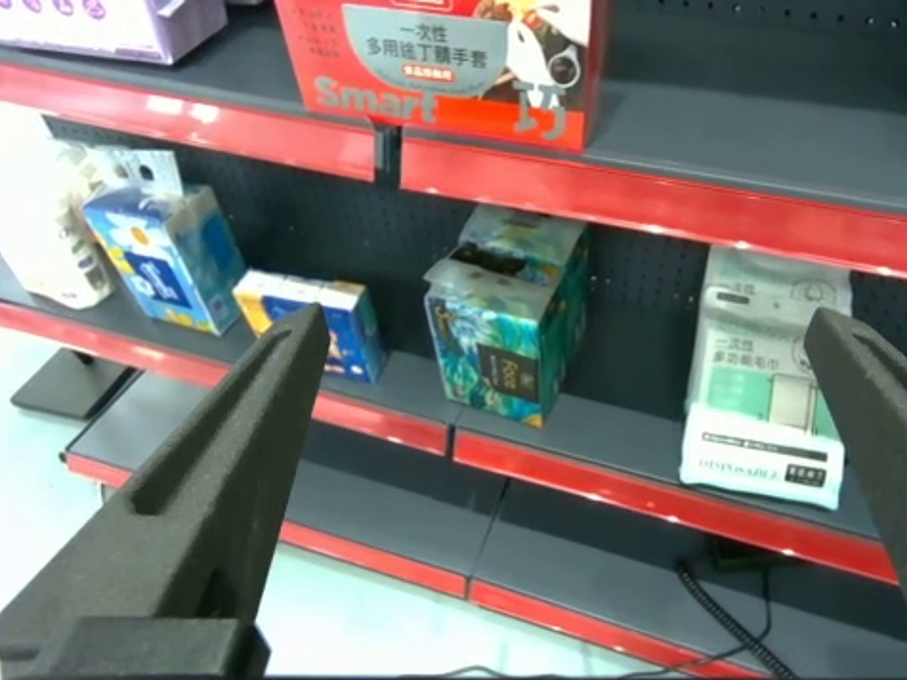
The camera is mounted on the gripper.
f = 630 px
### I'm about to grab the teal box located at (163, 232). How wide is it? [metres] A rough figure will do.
0.16 m

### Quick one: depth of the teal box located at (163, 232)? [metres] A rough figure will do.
0.72 m

